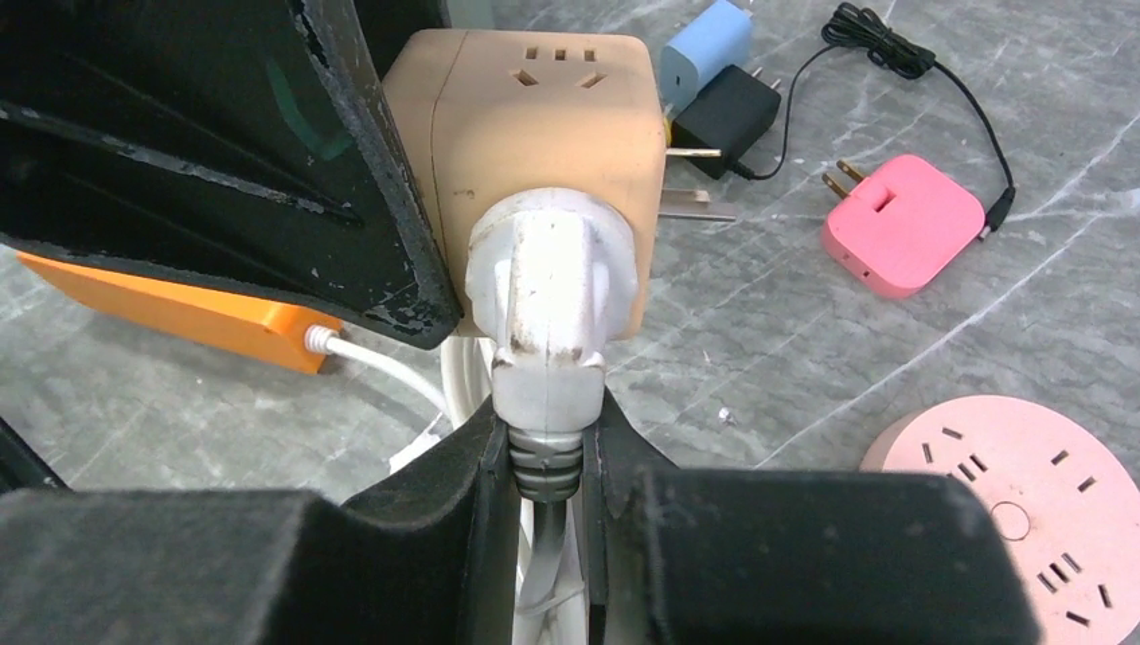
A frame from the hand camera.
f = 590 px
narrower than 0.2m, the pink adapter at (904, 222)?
Yes.

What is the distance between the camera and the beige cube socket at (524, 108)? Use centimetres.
Its depth is about 11cm.

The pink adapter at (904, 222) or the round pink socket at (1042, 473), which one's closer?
The round pink socket is closest.

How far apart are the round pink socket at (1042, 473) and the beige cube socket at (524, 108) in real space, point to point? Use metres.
It's about 0.25m.

